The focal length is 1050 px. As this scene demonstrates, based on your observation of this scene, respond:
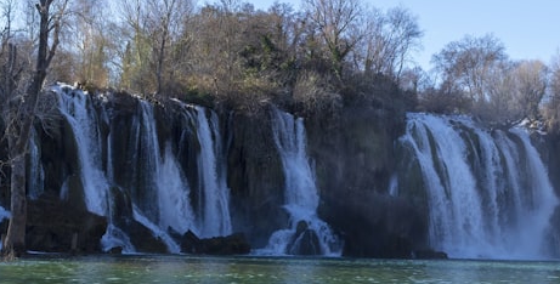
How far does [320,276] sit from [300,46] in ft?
116

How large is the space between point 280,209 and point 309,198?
2228 mm

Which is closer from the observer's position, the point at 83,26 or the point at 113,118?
the point at 113,118

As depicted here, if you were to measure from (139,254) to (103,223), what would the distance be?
5.96ft

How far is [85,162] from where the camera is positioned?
44.1 meters

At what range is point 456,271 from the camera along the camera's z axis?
33.9 meters

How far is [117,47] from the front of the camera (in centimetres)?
6143

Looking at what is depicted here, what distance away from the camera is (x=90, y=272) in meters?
27.2

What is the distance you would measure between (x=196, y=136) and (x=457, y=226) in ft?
47.6

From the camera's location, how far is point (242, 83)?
174 feet

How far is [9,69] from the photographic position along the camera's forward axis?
1448 inches

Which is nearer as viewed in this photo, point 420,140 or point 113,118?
point 113,118

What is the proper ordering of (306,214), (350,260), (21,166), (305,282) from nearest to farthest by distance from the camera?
(305,282), (21,166), (350,260), (306,214)

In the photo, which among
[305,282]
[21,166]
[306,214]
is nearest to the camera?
[305,282]

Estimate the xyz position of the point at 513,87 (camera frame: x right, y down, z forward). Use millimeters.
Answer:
(16937, -3932, 76805)

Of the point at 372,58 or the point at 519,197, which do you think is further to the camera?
the point at 372,58

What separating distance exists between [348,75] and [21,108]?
90.3 feet

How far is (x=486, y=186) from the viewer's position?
5583cm

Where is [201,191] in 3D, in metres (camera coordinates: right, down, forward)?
(-3.56, 2.22, 47.52)

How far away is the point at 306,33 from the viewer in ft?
219

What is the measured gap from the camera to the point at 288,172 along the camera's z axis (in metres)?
50.7

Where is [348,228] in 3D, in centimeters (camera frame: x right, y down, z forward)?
(322, 411, 5004)

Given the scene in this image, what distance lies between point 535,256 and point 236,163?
1680 centimetres
